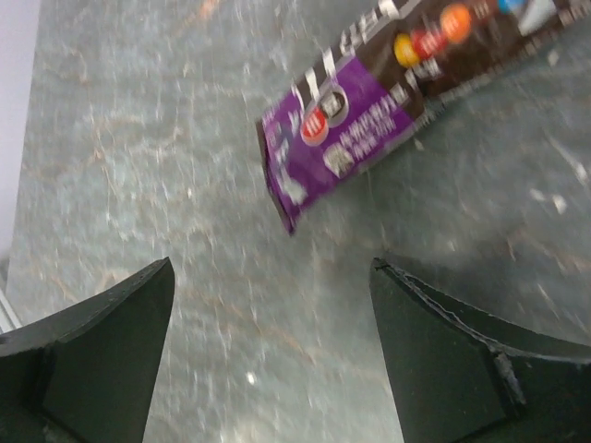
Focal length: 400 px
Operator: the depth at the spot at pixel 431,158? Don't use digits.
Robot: fourteen centimetres
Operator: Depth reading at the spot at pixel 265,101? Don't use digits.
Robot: nineteen centimetres
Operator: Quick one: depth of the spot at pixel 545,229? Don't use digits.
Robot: twelve centimetres
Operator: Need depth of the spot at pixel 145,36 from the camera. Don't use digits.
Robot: twenty-six centimetres
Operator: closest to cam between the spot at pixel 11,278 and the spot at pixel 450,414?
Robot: the spot at pixel 450,414
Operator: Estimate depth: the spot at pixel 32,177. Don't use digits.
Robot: thirty-nine centimetres
